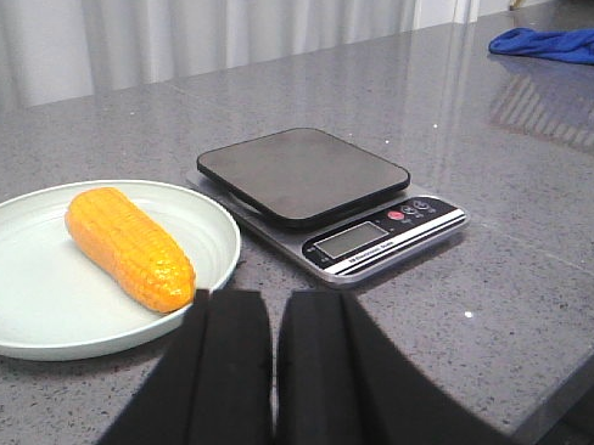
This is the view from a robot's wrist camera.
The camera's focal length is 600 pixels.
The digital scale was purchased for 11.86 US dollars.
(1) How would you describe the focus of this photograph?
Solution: The main objects are reasonably sharp and clearly discernible.
(2) Let me check the distance from the spot at column 340, row 168 to the blue cloth at column 581, row 48. Tell me briefly.
Solution: 0.651 meters
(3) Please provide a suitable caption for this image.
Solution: A robotic gripper faces a countertop holding a plated yellow-orange item and a digital scale.
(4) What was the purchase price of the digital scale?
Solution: The digital scale was purchased for 11.86 US dollars.
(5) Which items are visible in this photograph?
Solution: The photograph shows a pale plate, an elongated yellow-orange item, a digital scale, a blue cloth, a speckled grey countertop and dark gripper fingers.
